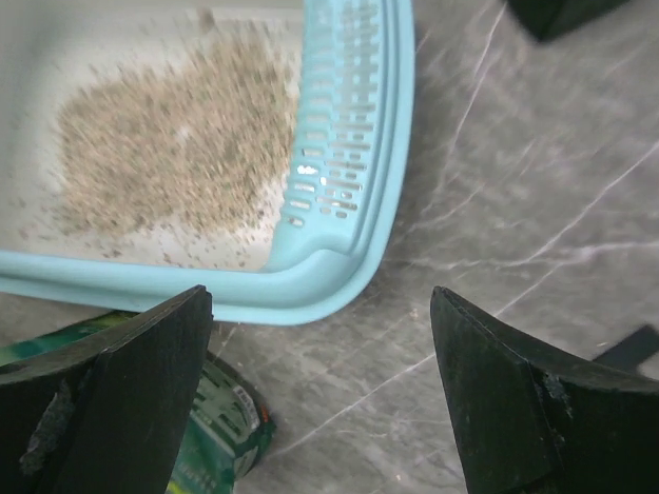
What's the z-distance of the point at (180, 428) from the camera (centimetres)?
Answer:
That's 12.0 cm.
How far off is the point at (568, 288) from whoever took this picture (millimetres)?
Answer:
It's about 363 mm away.
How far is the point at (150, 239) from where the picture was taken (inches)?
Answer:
About 17.0 in.
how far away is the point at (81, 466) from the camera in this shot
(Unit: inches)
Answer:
3.0 in, roughly.
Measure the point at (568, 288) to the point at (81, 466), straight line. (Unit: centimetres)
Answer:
Looks like 38.6 cm.
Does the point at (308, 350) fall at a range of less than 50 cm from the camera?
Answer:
yes
